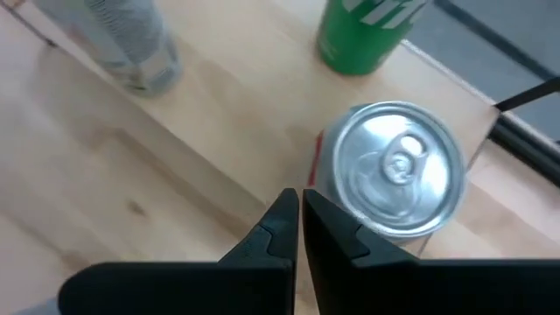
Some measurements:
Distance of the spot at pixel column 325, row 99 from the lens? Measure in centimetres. 24.6 cm
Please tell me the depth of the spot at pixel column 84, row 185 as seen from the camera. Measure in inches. 10.4 in
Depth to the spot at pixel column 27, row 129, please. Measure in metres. 0.271 m
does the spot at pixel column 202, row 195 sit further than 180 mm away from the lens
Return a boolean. true
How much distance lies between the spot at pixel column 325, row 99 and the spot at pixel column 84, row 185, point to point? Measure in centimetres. 23.6 cm
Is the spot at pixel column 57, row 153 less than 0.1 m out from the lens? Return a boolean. false
